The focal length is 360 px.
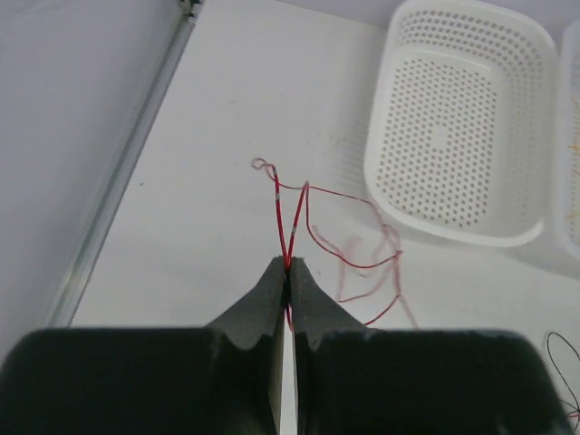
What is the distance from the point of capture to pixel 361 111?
0.550 m

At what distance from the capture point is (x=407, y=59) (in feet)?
1.883

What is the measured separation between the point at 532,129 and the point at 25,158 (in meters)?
0.639

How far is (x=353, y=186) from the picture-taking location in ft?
1.700

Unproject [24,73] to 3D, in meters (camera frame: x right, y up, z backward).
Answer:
(-0.274, 0.153, -0.361)

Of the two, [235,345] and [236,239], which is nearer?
[235,345]

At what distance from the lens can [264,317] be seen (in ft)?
0.275

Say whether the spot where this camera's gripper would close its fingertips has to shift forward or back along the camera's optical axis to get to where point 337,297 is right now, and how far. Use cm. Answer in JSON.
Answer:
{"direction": "forward", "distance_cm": 32.8}

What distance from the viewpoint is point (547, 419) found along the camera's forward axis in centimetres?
2.9

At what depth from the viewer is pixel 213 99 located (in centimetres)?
54.5

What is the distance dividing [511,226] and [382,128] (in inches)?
8.86

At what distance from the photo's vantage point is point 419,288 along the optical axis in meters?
0.486

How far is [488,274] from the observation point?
1.627ft

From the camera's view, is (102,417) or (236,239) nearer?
(102,417)

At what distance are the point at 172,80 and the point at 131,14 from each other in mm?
99

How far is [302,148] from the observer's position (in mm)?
530

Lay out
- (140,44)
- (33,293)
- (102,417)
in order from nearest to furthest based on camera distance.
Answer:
(102,417), (33,293), (140,44)

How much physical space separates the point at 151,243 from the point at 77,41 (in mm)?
261

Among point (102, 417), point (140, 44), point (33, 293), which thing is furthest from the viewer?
point (140, 44)

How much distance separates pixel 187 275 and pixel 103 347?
46.3 centimetres

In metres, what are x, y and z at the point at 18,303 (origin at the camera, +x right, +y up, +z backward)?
(-0.342, -0.100, -0.440)

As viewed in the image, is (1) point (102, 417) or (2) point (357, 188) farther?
(2) point (357, 188)

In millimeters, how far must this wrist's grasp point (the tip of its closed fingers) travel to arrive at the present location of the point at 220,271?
347

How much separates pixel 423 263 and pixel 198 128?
38.1 centimetres

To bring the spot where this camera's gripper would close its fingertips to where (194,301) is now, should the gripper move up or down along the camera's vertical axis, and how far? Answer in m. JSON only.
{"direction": "down", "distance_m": 0.086}

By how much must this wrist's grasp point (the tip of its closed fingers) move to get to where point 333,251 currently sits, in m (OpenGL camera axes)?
(0.058, -0.022, -0.344)

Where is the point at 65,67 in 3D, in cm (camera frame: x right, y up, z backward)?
(-26.5, 18.2, -41.1)
